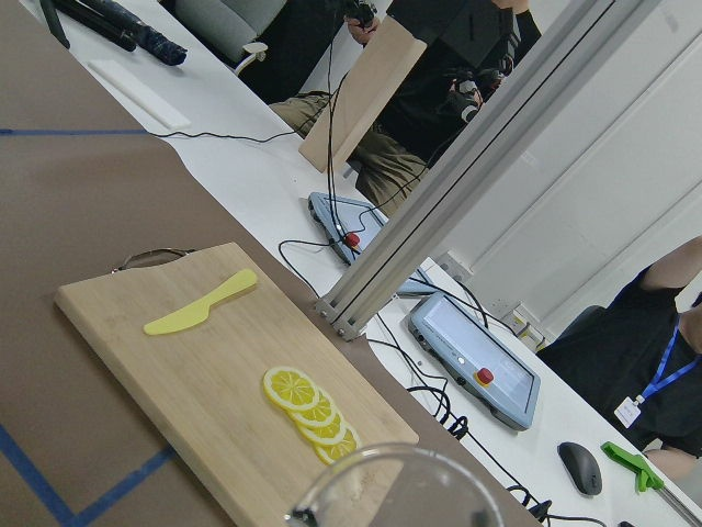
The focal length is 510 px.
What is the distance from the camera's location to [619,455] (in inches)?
43.56

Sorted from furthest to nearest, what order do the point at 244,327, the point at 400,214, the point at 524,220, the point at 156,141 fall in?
the point at 524,220 → the point at 156,141 → the point at 400,214 → the point at 244,327

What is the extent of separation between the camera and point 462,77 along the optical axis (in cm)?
128.3

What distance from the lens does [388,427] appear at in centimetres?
56.0

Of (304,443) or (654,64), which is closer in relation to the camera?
(304,443)

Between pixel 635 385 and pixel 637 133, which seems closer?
pixel 635 385

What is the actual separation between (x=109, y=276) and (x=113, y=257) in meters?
0.05

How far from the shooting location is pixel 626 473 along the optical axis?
1.10 meters

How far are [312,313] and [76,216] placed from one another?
28.7cm

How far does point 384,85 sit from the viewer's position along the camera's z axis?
1.21m

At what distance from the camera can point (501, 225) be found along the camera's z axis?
2.44 metres

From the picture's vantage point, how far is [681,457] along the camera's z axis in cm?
149.4

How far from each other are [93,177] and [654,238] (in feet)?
7.44

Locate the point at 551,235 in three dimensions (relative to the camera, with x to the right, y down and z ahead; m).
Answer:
(0.925, -0.122, 2.361)

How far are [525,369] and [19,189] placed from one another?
0.97 metres

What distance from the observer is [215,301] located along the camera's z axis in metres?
0.54

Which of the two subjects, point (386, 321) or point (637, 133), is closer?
point (386, 321)

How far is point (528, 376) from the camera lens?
3.566 feet

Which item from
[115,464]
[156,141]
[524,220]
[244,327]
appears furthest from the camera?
[524,220]

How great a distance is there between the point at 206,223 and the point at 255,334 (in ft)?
0.66

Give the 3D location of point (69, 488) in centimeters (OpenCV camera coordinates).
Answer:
(-19.5, 15.6, 34.8)

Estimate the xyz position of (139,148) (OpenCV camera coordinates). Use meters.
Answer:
(-0.291, -0.155, 0.695)

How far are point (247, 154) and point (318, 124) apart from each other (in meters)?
0.23
